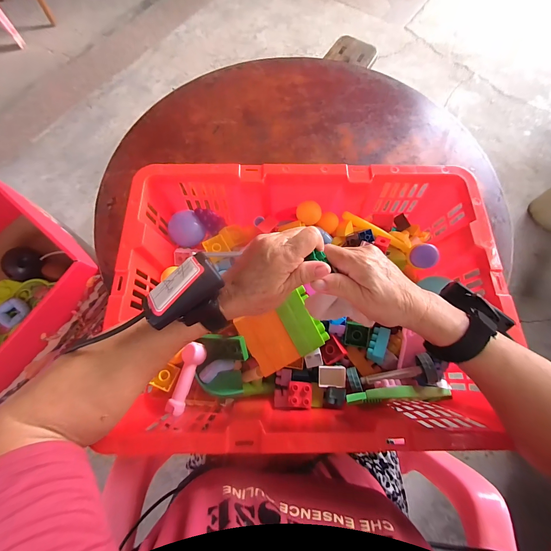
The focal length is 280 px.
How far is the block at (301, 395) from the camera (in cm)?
38.7
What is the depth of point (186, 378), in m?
0.35
